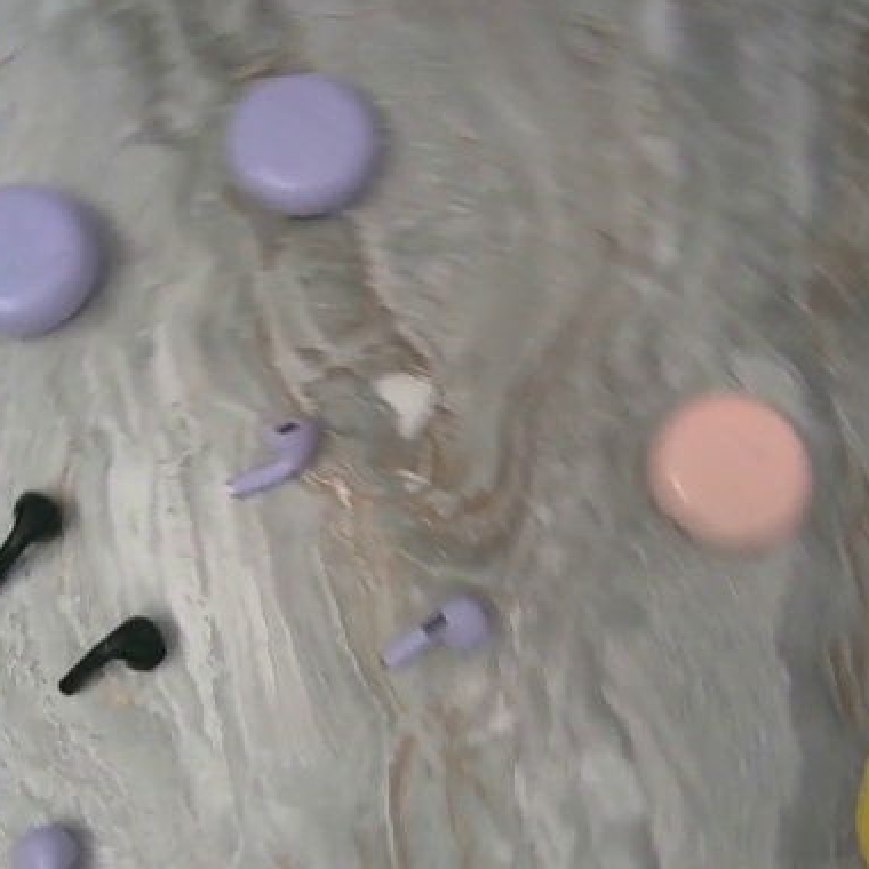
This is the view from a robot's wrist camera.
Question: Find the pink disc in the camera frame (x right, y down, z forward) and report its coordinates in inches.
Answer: 3.8, 0.3, 10.7

